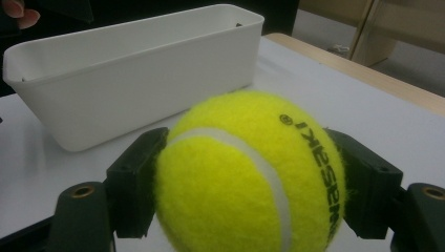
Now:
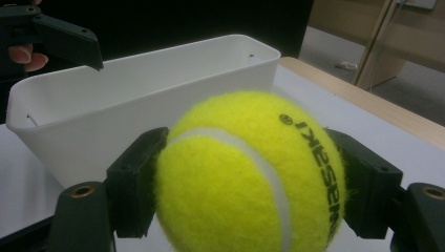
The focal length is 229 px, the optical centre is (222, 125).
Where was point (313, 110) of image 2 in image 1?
[300, 77]
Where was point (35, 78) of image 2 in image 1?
[28, 43]
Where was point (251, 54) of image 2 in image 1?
[238, 22]
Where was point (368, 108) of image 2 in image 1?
[354, 76]
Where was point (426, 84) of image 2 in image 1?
[417, 64]
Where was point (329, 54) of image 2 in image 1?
[321, 37]
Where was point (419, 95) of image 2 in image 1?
[409, 75]
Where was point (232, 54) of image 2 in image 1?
[220, 24]
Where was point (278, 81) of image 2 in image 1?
[267, 53]
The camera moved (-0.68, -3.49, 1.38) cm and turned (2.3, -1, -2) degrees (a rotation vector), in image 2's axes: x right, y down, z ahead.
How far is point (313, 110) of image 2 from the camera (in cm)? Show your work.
Match in image 1: (300, 77)
Lens distortion: small
Corrected for the turn = (300, 77) rotated by (-2.3, 1, 2) degrees = (305, 89)
Parallax in y = 89 − 110 = -21 px
Pixels from centre = 89 − 125 = -36 px
Depth = (focal length × move down − pixels from centre × move ahead) ÷ parallax = (229 × (-3.49) − (-36) × 1.38) ÷ (-21) = (-799.21 − (-49.68)) ÷ (-21) = -749.53 ÷ (-21) = 35.7 cm
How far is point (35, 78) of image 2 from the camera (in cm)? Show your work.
Match in image 1: (28, 43)
Lens distortion: small
Corrected for the turn = (28, 43) rotated by (-2.3, 1, 2) degrees = (40, 48)
Parallax in y = 48 − 78 = -30 px
Pixels from centre = 48 − 125 = -77 px
Depth = (focal length × move down − pixels from centre × move ahead) ÷ parallax = (229 × (-3.49) − (-77) × 1.38) ÷ (-30) = (-799.21 − (-106.26)) ÷ (-30) = -692.95 ÷ (-30) = 23.1 cm
